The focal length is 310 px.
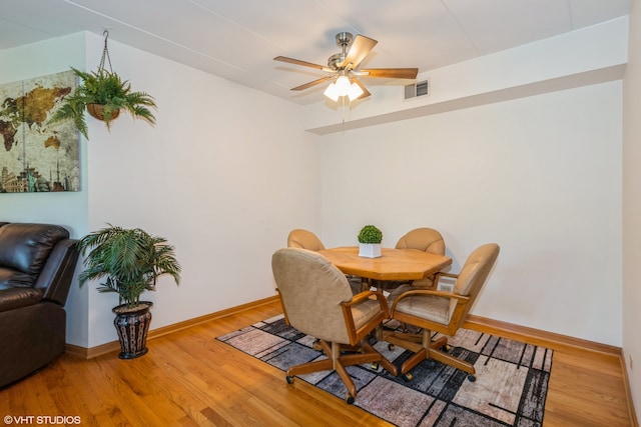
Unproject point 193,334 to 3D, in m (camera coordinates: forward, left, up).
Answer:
(3.04, 1.26, -1.20)

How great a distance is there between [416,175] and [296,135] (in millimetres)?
1780

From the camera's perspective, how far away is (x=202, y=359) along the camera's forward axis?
100 inches

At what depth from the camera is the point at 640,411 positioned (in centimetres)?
162

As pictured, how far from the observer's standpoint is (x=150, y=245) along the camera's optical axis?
2.56m

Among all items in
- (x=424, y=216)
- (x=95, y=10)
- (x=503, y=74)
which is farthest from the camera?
(x=424, y=216)

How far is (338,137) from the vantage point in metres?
4.58

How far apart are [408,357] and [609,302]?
184cm

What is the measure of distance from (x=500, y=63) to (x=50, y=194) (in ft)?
14.2

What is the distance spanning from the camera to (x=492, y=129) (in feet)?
10.6

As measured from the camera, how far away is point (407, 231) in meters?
3.87

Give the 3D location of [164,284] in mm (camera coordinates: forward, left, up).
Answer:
(3025, 1543, -705)

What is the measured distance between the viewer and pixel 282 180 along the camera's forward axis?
4.24m

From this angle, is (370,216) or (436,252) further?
(370,216)

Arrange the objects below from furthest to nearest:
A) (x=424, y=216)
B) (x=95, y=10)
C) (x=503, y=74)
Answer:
(x=424, y=216), (x=503, y=74), (x=95, y=10)

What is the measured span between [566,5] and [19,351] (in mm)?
4584

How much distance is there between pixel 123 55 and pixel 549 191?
413cm

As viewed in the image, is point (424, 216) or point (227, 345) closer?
point (227, 345)

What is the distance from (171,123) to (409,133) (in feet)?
8.94

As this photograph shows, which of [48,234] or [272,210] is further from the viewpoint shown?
[272,210]

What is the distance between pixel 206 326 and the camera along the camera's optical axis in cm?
323

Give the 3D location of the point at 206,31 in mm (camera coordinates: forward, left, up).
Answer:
(2555, 951, 1525)

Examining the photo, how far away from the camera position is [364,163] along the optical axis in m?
4.28
